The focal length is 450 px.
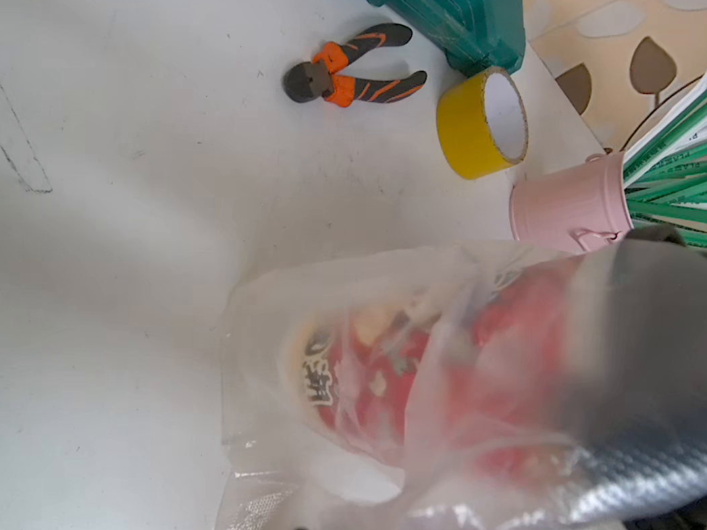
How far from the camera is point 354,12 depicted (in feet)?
1.292

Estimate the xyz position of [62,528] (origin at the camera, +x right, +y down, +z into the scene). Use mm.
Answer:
(-135, 115, 192)

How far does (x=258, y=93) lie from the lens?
31.0 cm

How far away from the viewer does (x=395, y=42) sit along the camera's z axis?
1.341 ft

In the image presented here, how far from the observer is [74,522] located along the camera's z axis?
0.196 metres

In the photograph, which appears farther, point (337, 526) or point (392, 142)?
point (392, 142)

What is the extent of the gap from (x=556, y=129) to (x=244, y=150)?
0.526 m

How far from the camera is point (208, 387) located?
0.253 metres

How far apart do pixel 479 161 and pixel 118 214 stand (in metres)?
0.330

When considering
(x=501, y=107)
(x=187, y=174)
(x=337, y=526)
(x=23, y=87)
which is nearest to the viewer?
(x=337, y=526)

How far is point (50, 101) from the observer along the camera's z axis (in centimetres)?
21.8

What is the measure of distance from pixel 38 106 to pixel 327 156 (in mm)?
187

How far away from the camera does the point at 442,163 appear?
1.491ft

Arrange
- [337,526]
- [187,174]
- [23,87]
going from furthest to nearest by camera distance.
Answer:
[187,174], [23,87], [337,526]

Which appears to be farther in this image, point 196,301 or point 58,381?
point 196,301

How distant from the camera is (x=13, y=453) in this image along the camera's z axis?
0.185 meters

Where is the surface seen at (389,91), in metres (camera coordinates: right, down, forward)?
(0.028, -0.133, 0.388)

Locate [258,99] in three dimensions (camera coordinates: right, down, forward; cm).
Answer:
(-6.5, -10.4, 30.9)

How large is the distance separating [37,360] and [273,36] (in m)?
0.248

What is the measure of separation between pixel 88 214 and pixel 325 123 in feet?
0.610

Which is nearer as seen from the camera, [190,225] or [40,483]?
[40,483]

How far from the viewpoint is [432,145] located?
447mm

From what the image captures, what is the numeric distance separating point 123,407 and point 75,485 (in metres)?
0.038
